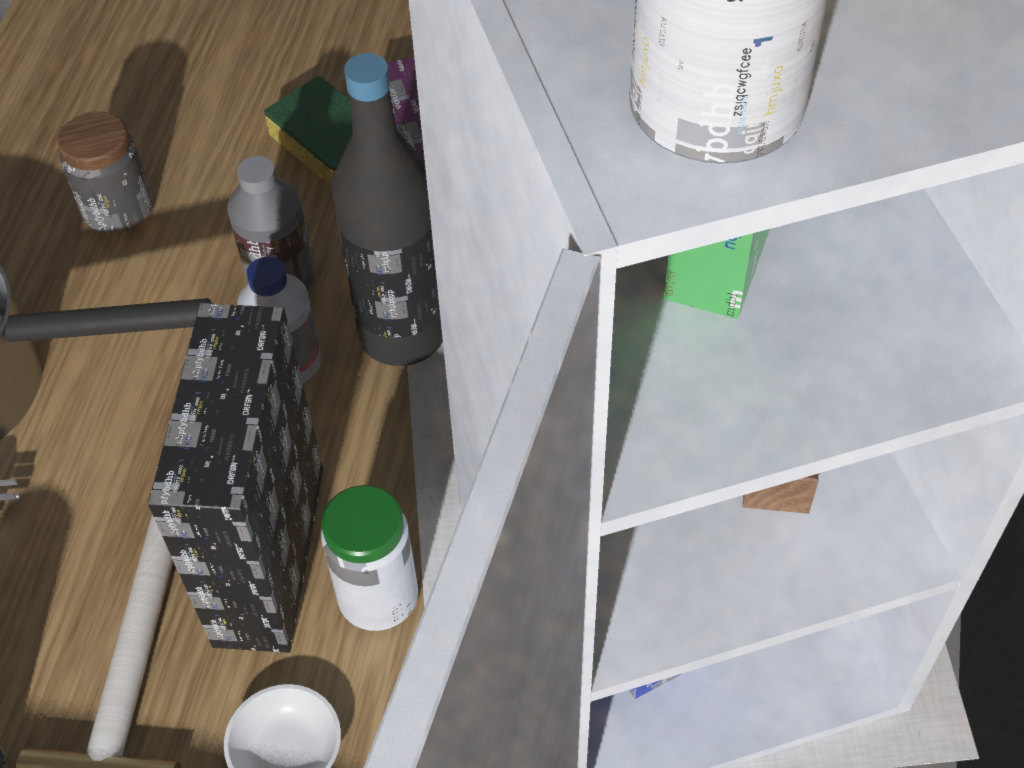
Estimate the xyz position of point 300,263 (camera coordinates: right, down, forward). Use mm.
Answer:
(-182, -103, 1248)

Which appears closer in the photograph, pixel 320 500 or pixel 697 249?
pixel 697 249

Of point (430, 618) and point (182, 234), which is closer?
point (430, 618)

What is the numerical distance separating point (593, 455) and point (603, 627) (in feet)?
0.868

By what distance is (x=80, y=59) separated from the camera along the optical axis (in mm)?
1457

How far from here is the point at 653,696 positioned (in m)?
1.043

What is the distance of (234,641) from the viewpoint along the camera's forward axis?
107.3 centimetres

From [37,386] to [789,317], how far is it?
72.6cm

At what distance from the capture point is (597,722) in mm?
1033

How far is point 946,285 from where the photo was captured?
29.52 inches

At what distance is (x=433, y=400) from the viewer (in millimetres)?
1209

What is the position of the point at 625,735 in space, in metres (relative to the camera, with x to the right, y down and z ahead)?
(0.080, 0.248, 1.027)

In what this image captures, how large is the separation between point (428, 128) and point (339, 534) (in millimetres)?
331

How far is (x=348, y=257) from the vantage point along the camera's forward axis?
113.7cm

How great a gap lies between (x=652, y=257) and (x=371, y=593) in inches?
22.40

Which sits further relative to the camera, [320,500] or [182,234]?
[182,234]

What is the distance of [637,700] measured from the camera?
104.2 cm

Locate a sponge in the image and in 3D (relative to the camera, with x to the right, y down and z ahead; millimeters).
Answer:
(313,125), at (-185, -240, 1351)

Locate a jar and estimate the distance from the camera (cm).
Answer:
(104, 171), 125.9 cm
